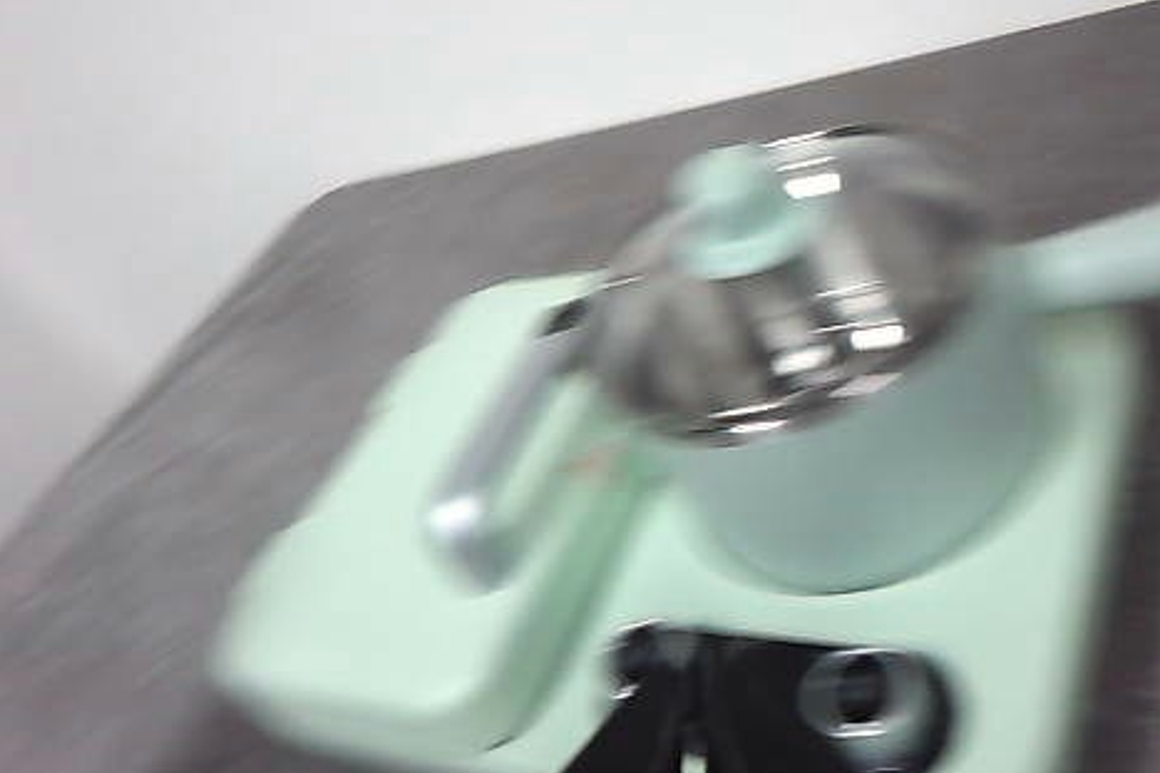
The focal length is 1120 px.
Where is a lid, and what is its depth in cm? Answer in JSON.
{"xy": [808, 259], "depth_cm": 37.9}
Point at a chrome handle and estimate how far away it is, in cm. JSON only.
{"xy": [460, 530], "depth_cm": 41.4}
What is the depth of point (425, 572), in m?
0.450
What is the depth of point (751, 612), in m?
0.406
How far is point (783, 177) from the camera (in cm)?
37.4
